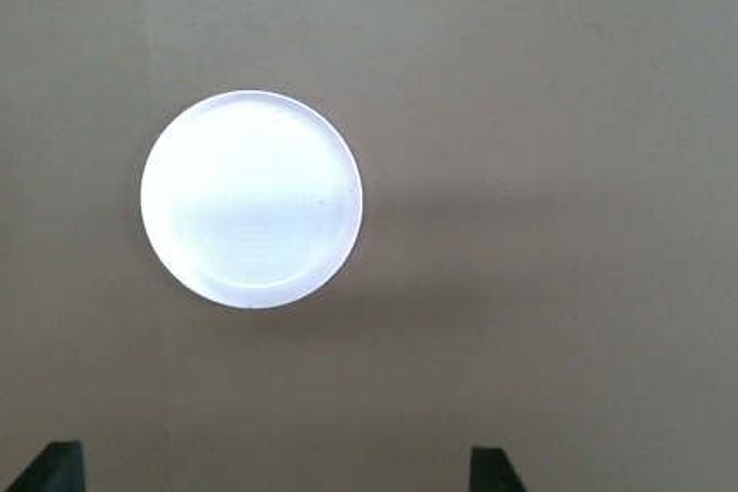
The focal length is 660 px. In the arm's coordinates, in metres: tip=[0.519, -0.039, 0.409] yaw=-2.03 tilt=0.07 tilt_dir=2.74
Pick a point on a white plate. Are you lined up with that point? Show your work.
White plate: at (249, 177)
Where the gripper would land: (307, 203)
Gap right in the image ≈ -0.050 m
Gap up in the image ≈ 0.023 m
Image right, in the arm's axes = (cos(yaw), sin(yaw)) = (cos(-2.03), sin(-2.03)) = (-0.443, -0.896)
Image up, in the arm's axes = (-sin(yaw), cos(yaw)) = (0.896, -0.443)
Move = gap right · image right + gap up · image up = -0.050 · (-0.443, -0.896) + 0.023 · (0.896, -0.443) = (0.043, 0.035) m
Goal = tip + move = (0.519, -0.039) + (0.043, 0.035) = (0.562, -0.004) m
Distance to move = √(0.043² + 0.035²) = 0.055 m
Lined up (within 0.02 m)? 0.055 ≥ 0.02, so no
